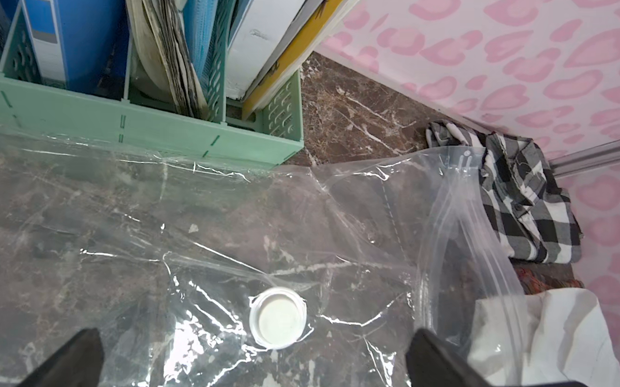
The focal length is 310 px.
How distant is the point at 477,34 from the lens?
1.568 ft

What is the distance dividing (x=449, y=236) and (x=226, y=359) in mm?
389

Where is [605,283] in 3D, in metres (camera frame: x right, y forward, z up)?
(0.564, 0.736, -0.159)

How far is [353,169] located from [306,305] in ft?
0.624

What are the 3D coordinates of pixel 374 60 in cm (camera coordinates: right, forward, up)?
(9.9, 51.5, 20.3)

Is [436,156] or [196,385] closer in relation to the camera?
[196,385]

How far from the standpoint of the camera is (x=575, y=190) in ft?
2.616

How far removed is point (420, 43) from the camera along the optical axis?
488mm

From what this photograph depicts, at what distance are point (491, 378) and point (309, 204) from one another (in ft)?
1.030

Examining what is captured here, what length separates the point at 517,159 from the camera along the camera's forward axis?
0.649 meters

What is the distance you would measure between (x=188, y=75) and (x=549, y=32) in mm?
502

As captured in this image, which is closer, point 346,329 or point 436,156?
point 346,329

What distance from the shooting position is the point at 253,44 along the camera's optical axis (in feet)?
0.916

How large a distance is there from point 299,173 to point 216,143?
0.147 m

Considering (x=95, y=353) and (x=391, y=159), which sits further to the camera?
(x=391, y=159)

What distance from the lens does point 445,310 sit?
0.499 metres

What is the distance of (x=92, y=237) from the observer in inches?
10.18

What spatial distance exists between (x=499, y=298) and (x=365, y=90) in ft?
1.161

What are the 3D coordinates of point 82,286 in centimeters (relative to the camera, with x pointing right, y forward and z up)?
(-19.5, 24.7, -7.5)

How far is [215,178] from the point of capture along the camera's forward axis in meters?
0.337

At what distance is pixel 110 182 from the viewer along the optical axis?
0.903 ft

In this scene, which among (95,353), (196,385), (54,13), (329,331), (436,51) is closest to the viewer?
(95,353)

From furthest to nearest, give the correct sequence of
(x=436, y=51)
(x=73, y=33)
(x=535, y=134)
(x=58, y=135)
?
1. (x=535, y=134)
2. (x=436, y=51)
3. (x=58, y=135)
4. (x=73, y=33)
